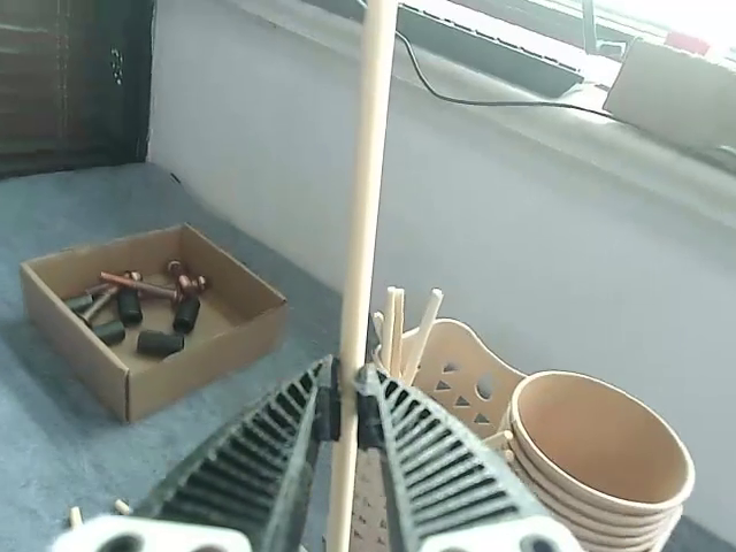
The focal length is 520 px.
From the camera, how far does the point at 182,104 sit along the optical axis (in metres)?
0.657

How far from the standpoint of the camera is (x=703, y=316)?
38.8 centimetres

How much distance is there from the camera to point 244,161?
62.4 cm

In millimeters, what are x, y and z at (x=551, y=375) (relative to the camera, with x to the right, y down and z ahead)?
(81, 48, 249)

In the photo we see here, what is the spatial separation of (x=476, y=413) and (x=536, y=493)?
108 mm

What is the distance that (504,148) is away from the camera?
0.439 metres

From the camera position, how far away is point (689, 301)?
0.391 m

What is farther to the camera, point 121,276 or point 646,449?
point 121,276

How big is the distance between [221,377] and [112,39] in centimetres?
44.6

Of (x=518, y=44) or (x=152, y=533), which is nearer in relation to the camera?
(x=152, y=533)

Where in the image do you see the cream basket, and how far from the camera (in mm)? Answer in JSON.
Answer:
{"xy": [459, 351], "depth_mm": 313}

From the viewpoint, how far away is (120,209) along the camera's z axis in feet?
2.018

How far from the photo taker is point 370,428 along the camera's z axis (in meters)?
0.109

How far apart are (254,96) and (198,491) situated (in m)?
0.564

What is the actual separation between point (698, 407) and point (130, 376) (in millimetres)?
425

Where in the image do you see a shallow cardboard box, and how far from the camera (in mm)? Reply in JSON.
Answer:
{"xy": [151, 312], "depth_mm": 479}

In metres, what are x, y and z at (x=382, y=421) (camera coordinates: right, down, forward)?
(0.000, 0.029, 0.105)

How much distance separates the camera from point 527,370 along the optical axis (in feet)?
1.600

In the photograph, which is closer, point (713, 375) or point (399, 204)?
point (713, 375)
